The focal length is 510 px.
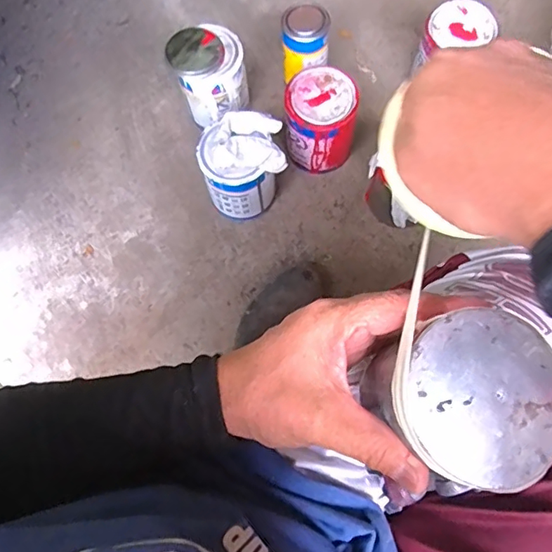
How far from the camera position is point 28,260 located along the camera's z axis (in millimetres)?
817

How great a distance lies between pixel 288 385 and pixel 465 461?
3.57 inches

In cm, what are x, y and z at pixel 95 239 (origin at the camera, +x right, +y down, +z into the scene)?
(-29.0, -5.9, 82.0)

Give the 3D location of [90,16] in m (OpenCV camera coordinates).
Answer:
(-0.349, -0.490, 0.965)

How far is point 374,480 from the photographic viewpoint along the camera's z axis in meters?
0.370

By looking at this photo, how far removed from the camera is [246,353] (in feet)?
0.946

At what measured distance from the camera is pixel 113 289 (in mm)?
793

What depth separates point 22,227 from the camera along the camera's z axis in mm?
835

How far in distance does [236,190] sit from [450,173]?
54.7cm

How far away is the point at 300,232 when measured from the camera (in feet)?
2.676

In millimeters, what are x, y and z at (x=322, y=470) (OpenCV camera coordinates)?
(32, 136, 358)

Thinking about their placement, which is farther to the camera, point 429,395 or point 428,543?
point 428,543

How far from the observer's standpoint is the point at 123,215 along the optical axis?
83.2 cm

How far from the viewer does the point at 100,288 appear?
2.612 feet

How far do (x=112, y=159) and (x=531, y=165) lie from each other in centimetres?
80.3

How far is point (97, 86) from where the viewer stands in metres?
0.913

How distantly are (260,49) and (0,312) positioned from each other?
63.7cm

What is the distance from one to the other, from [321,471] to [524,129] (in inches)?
10.62

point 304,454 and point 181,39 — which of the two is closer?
point 304,454

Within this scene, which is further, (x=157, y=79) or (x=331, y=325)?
(x=157, y=79)

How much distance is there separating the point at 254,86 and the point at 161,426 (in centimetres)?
75.9

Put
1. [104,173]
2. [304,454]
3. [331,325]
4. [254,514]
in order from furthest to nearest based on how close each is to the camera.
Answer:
1. [104,173]
2. [304,454]
3. [254,514]
4. [331,325]

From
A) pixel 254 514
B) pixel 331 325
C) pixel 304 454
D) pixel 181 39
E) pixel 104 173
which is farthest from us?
pixel 104 173
